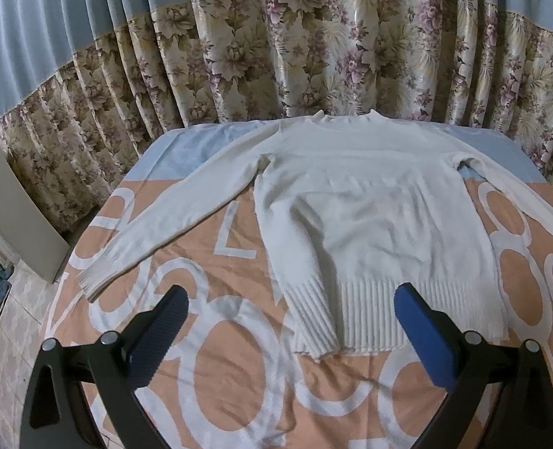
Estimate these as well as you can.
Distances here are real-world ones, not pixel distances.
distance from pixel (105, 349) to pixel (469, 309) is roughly 34 cm
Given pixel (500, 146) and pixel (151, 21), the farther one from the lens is pixel (151, 21).
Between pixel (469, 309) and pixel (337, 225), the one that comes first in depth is pixel (469, 309).
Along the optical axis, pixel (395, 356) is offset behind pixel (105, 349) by 16 cm.
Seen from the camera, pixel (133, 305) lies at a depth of 30 cm.
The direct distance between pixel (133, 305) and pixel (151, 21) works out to 85 cm.
